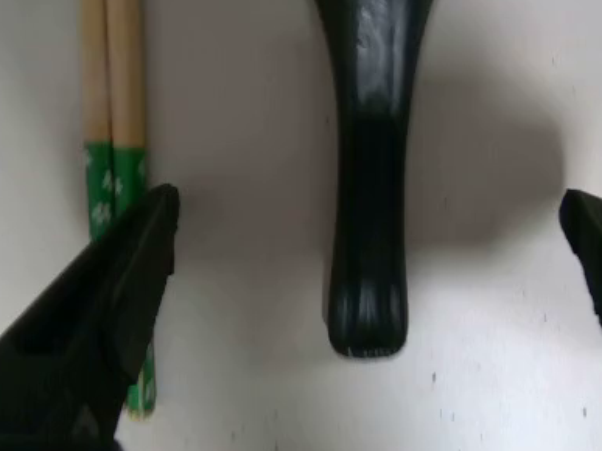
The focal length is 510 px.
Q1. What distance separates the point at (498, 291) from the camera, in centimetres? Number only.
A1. 15.1

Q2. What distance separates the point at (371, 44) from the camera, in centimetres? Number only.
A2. 11.7

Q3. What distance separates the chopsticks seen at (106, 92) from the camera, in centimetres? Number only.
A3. 13.1

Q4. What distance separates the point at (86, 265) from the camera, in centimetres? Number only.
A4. 9.2

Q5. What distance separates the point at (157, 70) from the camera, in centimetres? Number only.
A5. 13.3

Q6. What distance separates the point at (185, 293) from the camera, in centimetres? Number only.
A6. 14.7

